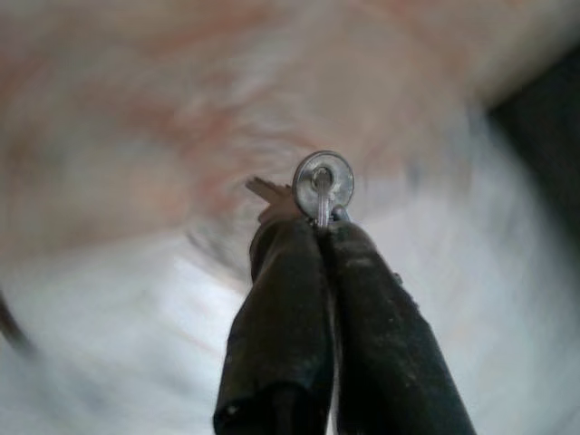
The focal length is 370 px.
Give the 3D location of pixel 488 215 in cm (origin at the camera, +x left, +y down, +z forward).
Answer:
(-47.4, 1.2, 83.5)

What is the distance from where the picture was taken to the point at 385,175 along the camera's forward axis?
0.765 meters

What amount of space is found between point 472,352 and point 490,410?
12.6 cm

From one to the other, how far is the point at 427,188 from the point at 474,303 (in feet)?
1.040

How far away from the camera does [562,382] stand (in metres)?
0.892

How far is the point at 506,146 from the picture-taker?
0.816m

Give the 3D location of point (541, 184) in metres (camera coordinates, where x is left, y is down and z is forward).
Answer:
(-0.603, -0.060, 0.843)

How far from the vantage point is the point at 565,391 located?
2.907 feet

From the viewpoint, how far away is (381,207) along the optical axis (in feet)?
2.603

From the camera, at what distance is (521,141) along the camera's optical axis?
81.2 centimetres

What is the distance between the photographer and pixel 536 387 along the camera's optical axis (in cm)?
86.6

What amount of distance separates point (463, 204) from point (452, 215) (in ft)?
0.115

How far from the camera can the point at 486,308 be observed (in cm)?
88.2

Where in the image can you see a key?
(323, 185)

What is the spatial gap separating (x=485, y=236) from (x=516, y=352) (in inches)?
12.25
